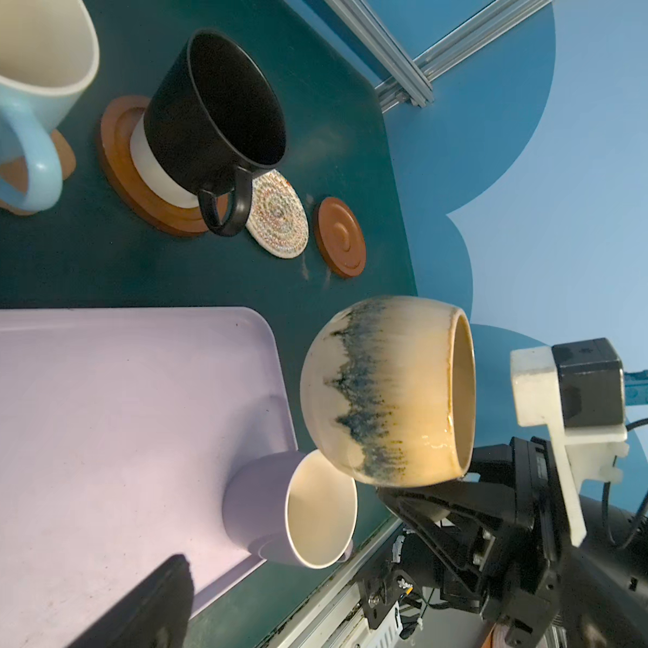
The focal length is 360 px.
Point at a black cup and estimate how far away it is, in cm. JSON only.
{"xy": [195, 136], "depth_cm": 25.3}
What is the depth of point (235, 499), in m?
0.304
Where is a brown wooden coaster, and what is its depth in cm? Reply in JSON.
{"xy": [177, 221], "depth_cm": 31.2}
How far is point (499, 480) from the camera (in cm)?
23.1
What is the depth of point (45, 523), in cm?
21.6
